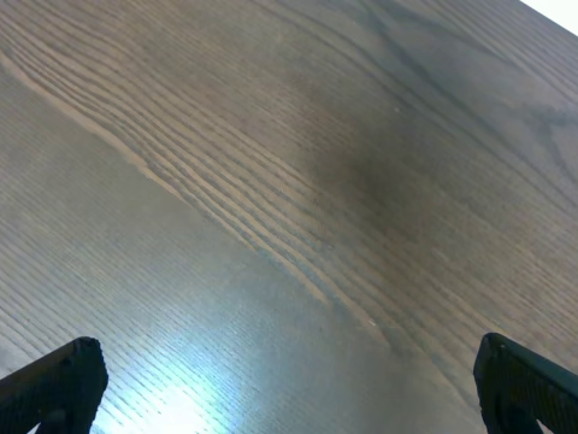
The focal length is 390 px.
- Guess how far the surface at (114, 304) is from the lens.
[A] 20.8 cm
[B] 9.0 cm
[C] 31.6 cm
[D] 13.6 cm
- C
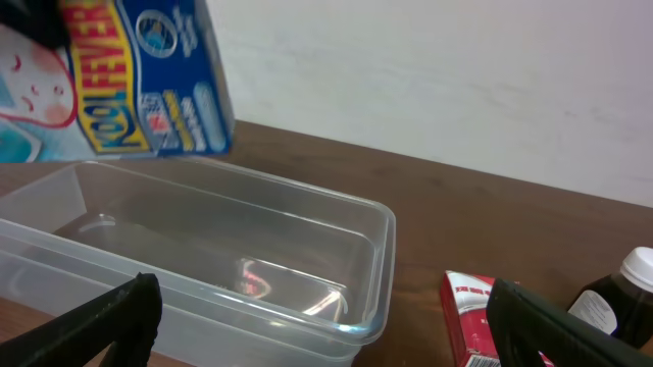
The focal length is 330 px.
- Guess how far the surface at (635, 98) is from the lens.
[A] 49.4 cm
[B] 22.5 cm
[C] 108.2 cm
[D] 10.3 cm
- A
